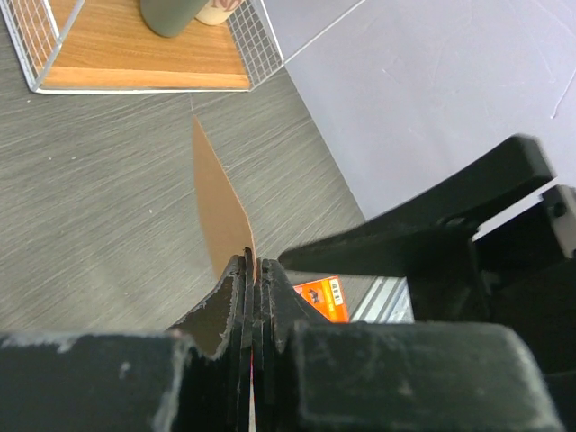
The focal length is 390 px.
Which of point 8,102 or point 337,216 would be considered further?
point 337,216

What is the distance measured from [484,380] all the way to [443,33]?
625mm

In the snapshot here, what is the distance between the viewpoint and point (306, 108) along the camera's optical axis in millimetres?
679

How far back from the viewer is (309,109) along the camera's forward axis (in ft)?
2.250

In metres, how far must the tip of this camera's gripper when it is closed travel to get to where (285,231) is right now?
0.407

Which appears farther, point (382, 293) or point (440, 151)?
point (382, 293)

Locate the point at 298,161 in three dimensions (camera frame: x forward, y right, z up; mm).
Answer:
(621, 15, 86)

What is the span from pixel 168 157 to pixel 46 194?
0.143 metres

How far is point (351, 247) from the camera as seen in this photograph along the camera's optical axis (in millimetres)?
186

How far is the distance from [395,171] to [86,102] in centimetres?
49.5

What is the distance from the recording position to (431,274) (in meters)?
0.206

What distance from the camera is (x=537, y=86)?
1.753ft

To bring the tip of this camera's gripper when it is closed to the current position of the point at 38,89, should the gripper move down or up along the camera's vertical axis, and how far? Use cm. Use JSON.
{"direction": "up", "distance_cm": 13.8}

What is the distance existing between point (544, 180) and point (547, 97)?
47.6cm

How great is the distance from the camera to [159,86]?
0.450m

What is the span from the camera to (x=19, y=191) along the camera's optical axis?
321 mm

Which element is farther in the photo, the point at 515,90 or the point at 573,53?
the point at 515,90

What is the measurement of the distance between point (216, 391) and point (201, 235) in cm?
41.0

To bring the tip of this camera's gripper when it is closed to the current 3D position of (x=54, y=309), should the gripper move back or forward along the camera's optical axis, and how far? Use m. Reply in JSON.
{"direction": "forward", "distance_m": 0.169}

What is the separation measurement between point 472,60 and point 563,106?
13.0cm

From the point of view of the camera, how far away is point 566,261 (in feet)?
0.482

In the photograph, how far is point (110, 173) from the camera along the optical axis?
0.386 metres

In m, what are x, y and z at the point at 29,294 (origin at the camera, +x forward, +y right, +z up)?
(0.306, -0.214, -0.065)

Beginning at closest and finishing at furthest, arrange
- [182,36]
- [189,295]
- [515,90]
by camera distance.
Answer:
1. [189,295]
2. [182,36]
3. [515,90]

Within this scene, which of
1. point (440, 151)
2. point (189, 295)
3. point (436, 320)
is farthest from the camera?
point (440, 151)

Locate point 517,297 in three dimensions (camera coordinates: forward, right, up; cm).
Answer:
(16.0, 9.1, -3.3)

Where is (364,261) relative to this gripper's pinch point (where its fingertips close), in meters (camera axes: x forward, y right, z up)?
(0.051, 0.051, -0.004)
